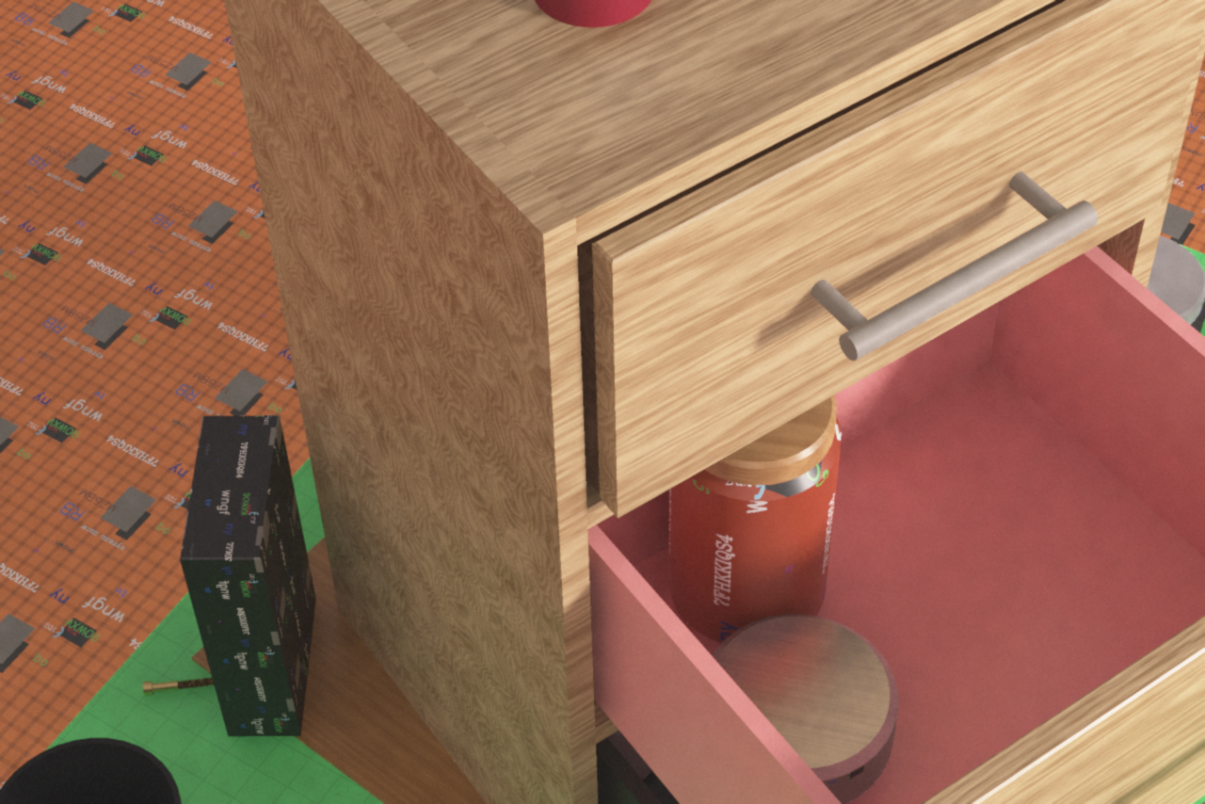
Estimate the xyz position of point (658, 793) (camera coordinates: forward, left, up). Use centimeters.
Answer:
(115.6, -2.9, -20.1)

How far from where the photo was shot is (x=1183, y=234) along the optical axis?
2444 millimetres

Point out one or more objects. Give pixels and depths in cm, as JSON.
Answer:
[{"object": "jar", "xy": [757, 527], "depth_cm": 94.5}, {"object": "can", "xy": [819, 695], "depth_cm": 96.3}]

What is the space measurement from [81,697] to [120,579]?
0.135 metres

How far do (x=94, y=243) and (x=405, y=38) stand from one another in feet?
5.648

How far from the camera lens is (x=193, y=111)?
259.9 cm

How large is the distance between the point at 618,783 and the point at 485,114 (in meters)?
0.375

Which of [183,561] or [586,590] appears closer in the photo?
[586,590]

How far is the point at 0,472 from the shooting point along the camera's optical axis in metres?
2.260

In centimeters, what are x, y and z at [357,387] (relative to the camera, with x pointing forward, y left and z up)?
(101.8, 11.1, 0.7)

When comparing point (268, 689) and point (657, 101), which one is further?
point (268, 689)

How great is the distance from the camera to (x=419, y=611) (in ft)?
3.634

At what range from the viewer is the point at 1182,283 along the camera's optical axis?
1.267 metres

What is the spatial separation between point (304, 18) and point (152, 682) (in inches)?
19.41

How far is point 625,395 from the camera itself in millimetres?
818

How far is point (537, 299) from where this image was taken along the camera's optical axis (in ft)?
2.558

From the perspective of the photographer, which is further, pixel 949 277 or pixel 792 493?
pixel 792 493

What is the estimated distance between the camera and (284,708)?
1.178 meters
